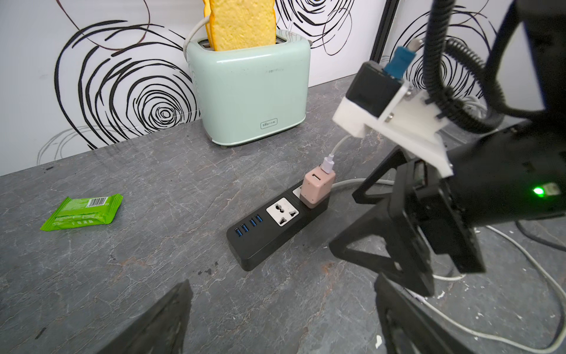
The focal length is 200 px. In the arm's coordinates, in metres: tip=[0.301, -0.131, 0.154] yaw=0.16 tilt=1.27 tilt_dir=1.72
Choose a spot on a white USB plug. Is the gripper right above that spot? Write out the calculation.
White USB plug: pixel (327, 164)
Going straight down, the gripper lands at: (276, 347)
Offset right in the image ≈ 0.060 m
Offset up in the image ≈ 0.160 m
Image right, in the arm's axes = (cos(yaw), sin(yaw)) = (cos(0.16), sin(0.16)) = (0.987, 0.159)
Image up, in the arm's axes = (-sin(yaw), cos(yaw)) = (-0.159, 0.987)
Move = offset right × image right + offset up × image up = 0.060 × (0.987, 0.159) + 0.160 × (-0.159, 0.987) = (0.034, 0.167) m
New position = tip + move = (0.301, -0.131) + (0.034, 0.167) = (0.335, 0.036) m
Length of the move = √(0.034² + 0.167²) = 0.170 m
Lined up (within 0.02 m)? 0.170 ≥ 0.02, so no
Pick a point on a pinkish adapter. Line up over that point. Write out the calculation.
Pinkish adapter: pixel (317, 187)
Going straight down, the gripper lands at: (276, 347)
Offset right in the image ≈ 0.046 m
Offset up in the image ≈ 0.137 m
Image right, in the arm's axes = (cos(yaw), sin(yaw)) = (cos(0.16), sin(0.16)) = (0.987, 0.159)
Image up, in the arm's axes = (-sin(yaw), cos(yaw)) = (-0.159, 0.987)
Move = offset right × image right + offset up × image up = 0.046 × (0.987, 0.159) + 0.137 × (-0.159, 0.987) = (0.024, 0.143) m
New position = tip + move = (0.301, -0.131) + (0.024, 0.143) = (0.325, 0.012) m
Length of the move = √(0.024² + 0.143²) = 0.145 m
Lined up before the move (within 0.02 m)? 0.145 ≥ 0.02, so no
